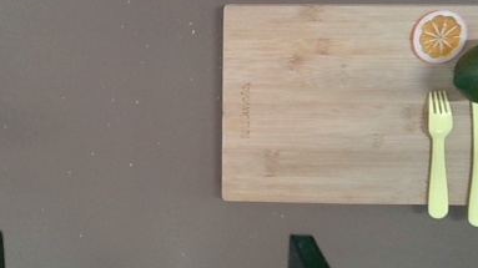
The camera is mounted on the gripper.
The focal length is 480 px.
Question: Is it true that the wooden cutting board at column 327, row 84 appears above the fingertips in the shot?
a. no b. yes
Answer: b.

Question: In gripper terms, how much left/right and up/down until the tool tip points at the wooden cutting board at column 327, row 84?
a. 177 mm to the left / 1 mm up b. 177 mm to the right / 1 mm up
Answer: b.

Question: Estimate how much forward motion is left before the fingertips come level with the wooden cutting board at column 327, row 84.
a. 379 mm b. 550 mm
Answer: a.

